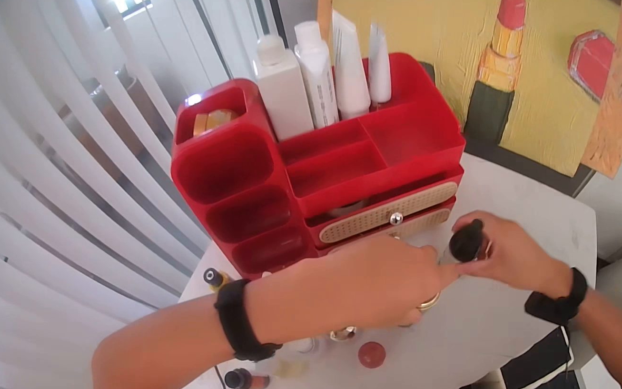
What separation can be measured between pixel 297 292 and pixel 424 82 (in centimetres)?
33.1

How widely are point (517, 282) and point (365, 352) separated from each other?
0.196 metres

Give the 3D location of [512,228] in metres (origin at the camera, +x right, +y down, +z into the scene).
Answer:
(0.238, 0.033, 0.284)

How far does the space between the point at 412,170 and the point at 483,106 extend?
0.489 m

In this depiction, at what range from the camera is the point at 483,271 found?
0.298m

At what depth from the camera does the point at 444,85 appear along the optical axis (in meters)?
0.686

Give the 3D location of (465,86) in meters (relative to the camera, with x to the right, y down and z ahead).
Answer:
(0.392, -0.303, 0.658)

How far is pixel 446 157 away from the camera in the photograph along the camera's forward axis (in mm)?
345

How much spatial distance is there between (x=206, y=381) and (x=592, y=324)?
562 millimetres

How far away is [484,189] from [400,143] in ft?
0.831

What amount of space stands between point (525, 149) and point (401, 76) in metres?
0.496

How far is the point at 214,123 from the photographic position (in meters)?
0.335

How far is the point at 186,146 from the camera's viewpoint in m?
0.295

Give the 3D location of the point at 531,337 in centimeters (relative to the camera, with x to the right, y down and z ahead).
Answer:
(35.0, 21.8, 32.3)

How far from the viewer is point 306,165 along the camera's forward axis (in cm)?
37.1

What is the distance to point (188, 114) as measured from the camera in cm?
34.1

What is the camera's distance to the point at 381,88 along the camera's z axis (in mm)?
393

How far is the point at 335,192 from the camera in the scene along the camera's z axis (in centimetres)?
34.1
